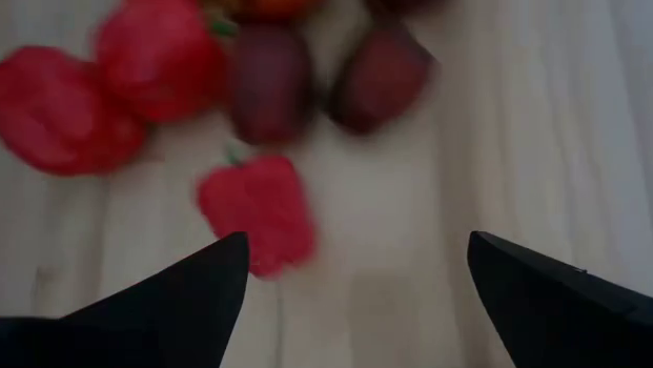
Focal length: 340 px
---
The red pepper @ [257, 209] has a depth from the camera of 19 cm.
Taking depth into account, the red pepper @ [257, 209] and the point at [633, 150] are 26 cm apart.
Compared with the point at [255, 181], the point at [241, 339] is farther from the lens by 4 cm.
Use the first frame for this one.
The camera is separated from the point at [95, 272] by 25 cm.
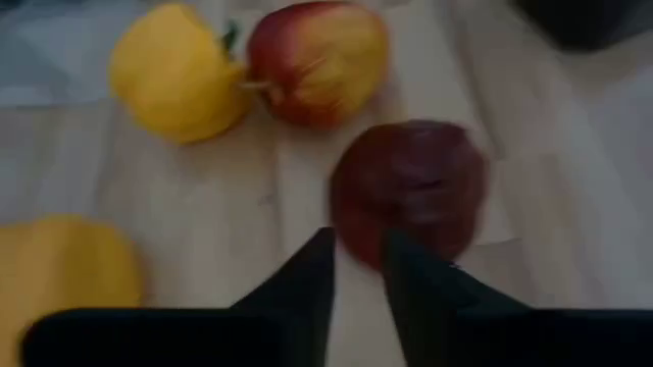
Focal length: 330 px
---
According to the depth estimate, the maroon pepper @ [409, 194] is 13 cm from the camera.
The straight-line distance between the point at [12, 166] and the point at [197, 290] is 19 cm.
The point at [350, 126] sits 23 cm from the camera.
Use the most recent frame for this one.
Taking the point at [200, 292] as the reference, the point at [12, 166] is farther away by 6 cm.
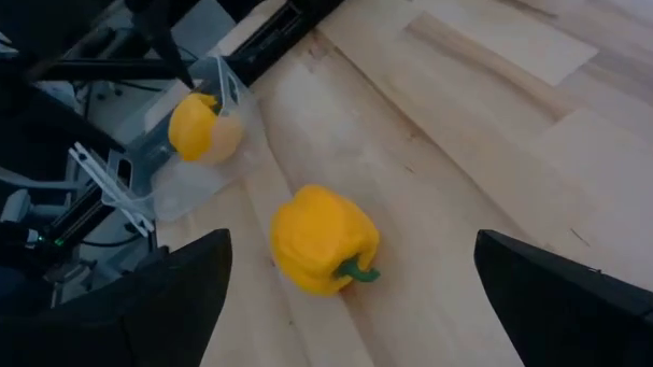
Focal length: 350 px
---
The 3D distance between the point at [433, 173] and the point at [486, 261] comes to 19 cm.
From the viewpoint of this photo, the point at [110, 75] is 43 cm away.
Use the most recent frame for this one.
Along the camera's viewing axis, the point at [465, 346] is 22 cm out.
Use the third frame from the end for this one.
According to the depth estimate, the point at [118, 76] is 21 cm from the camera.
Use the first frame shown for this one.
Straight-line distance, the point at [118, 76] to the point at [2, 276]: 18 cm.
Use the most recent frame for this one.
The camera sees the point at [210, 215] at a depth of 42 cm.
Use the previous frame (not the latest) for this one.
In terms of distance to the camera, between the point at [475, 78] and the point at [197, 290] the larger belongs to the point at [475, 78].
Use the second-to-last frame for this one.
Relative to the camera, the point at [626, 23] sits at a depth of 22 cm.
